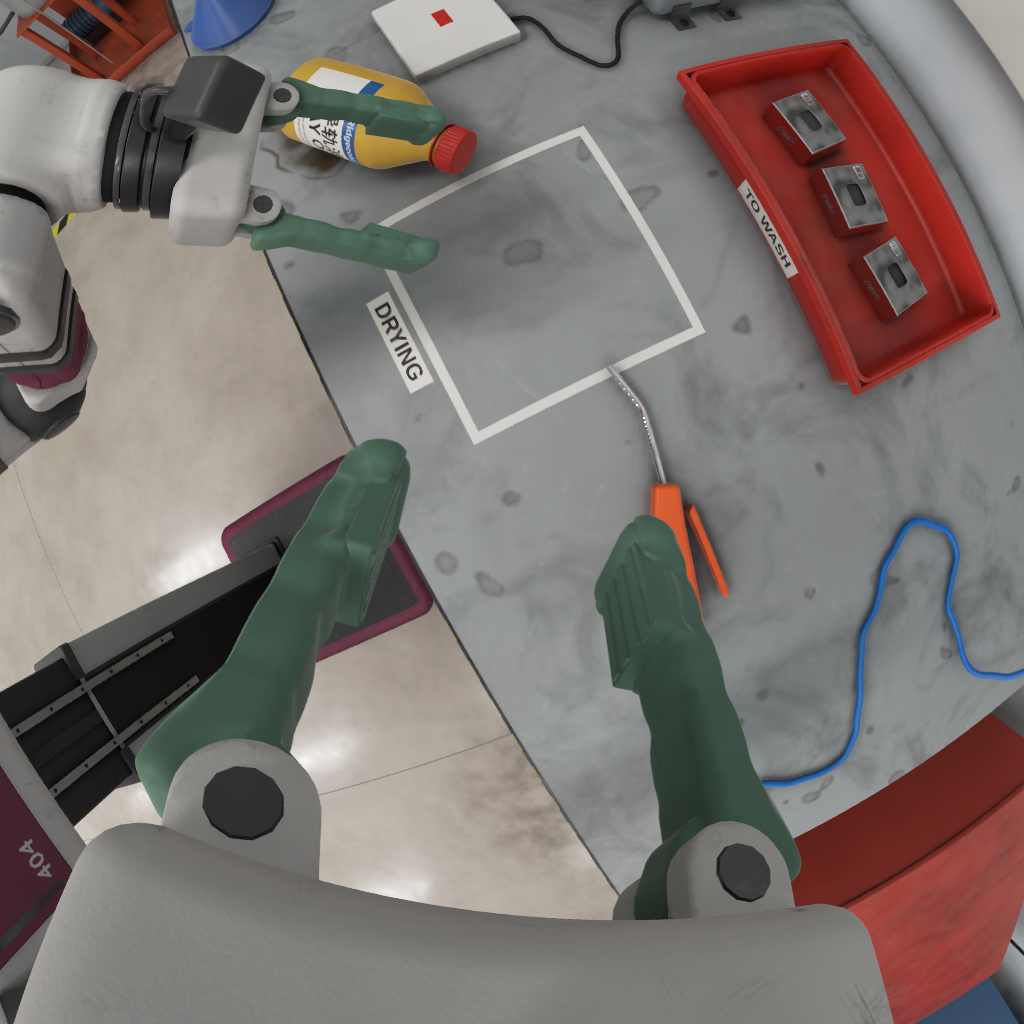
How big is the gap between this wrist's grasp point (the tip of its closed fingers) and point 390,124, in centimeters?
24.1

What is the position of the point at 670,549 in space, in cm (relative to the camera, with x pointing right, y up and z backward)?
(3.9, -0.9, -12.6)

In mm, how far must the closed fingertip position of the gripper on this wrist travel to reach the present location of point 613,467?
307

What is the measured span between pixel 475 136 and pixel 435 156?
38 mm

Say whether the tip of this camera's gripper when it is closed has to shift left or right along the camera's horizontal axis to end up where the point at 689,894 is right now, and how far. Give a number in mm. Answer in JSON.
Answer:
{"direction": "right", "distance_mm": 23}

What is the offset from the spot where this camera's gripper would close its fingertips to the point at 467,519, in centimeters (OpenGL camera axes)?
(-3.7, -0.2, -30.8)

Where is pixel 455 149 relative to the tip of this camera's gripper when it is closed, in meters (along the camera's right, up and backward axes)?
(-0.042, 0.280, -0.199)

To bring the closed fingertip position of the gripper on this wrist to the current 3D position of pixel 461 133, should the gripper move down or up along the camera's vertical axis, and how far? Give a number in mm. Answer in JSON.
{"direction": "up", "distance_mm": 295}

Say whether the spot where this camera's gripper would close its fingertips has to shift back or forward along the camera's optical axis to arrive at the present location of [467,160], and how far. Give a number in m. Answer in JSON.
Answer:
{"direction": "forward", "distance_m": 0.229}

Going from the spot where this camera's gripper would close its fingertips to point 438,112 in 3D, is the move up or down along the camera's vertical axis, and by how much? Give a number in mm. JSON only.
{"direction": "up", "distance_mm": 223}

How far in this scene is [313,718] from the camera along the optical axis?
1.454 metres

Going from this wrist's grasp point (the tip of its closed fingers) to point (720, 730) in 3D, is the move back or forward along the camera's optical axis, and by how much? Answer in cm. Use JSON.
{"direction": "back", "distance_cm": 5.4}

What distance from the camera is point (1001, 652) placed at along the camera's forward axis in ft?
1.398

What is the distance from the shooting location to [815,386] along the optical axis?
0.402 m

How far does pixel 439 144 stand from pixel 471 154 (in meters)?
0.037

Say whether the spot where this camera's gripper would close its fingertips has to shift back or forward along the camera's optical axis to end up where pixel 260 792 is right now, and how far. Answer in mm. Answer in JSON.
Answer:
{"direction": "back", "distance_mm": 87}

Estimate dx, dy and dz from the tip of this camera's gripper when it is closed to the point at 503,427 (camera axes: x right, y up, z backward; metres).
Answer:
(-0.006, 0.074, -0.293)

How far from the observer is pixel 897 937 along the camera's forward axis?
0.441 metres

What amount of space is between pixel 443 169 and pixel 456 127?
37mm

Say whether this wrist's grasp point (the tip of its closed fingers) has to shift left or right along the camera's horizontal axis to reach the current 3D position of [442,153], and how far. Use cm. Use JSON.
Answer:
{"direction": "left", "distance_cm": 5.2}
